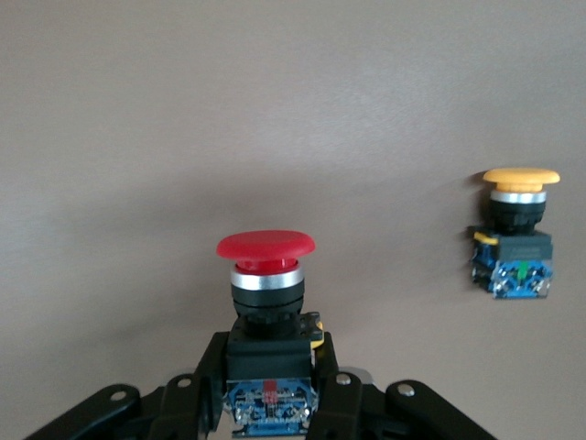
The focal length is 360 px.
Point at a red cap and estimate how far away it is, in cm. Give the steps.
Pixel: (265, 247)
Opposite edges: (216, 252), (309, 252)
Size in the image = 309 - 216 = 93 px
Physical size ≈ 3.7 cm
Distance = focal length · physical size / size in the image = 360 · 3.7 / 93 = 14.3 cm
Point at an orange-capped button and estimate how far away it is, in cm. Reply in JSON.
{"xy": [515, 234], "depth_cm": 20.8}
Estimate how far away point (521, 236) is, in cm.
20.7
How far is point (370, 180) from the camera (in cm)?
22.6
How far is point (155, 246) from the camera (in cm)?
23.2
